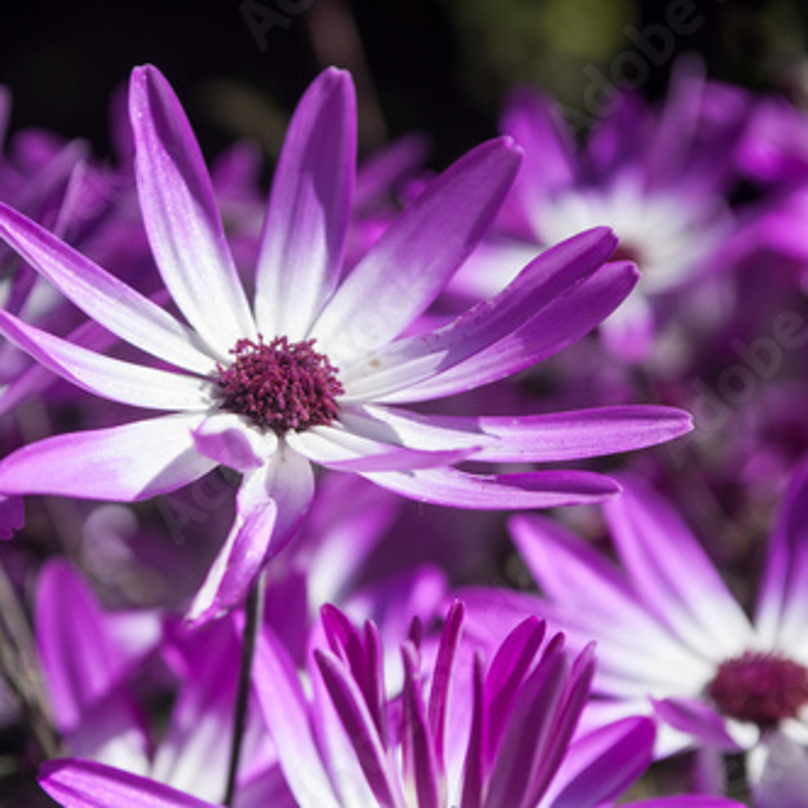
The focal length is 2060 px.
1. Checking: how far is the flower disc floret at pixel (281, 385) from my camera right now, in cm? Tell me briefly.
16 centimetres or so.
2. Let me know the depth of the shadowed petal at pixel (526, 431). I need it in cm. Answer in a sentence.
Its depth is about 15 centimetres.
